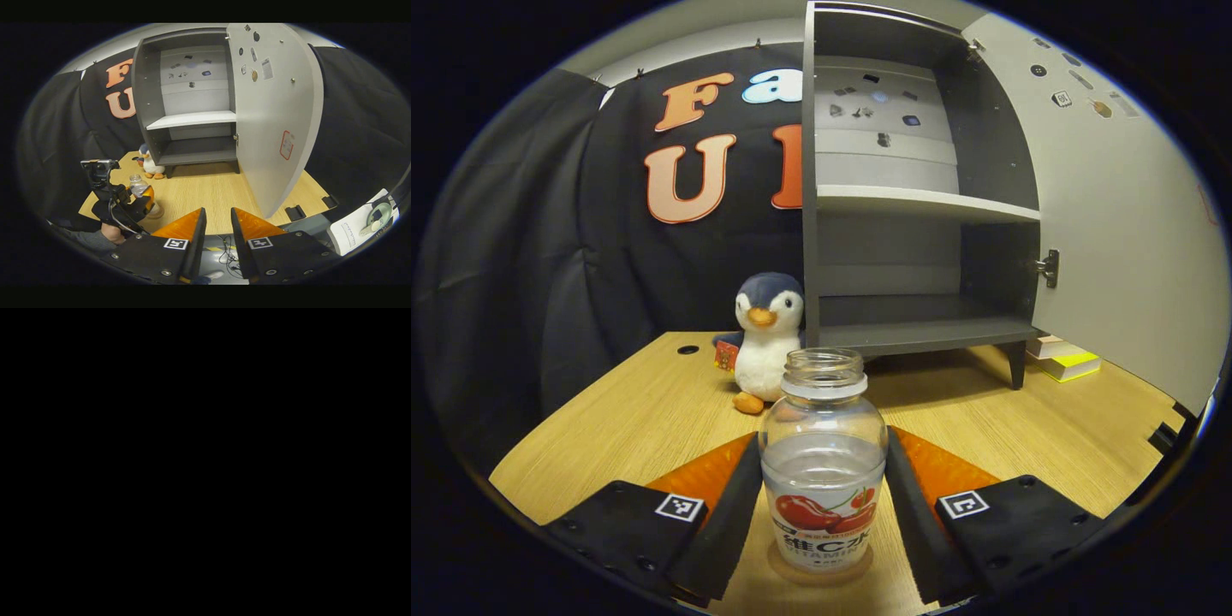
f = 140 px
### Depth of pixel (181, 78) minus depth of pixel (221, 211)? Use a full sentence.
The range offset of pixel (181, 78) beyond pixel (221, 211) is 19.0 cm.

### Tell me the distance between the camera and the open door @ (280, 115). Use a full sentence.
The open door @ (280, 115) is at a depth of 20.5 cm.

### Tell me how far into the scene pixel (162, 82) sits, measured from the camera. Use a full sentence.
By my estimate, pixel (162, 82) is 69.9 cm from the camera.

